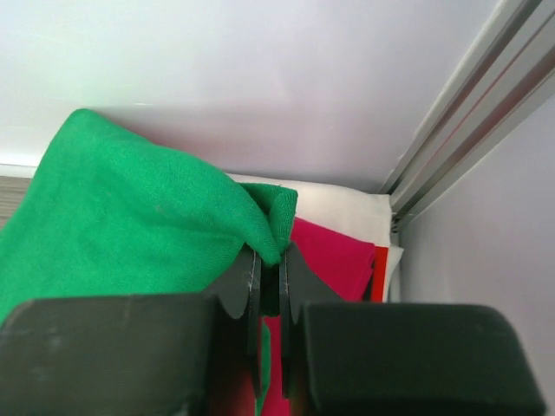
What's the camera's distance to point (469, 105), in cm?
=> Maybe 18.8 cm.
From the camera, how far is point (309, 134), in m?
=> It's roughly 0.256 m from the lens.
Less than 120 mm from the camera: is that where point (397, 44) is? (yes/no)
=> No.
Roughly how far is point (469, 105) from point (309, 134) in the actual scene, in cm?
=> I get 10.8 cm.
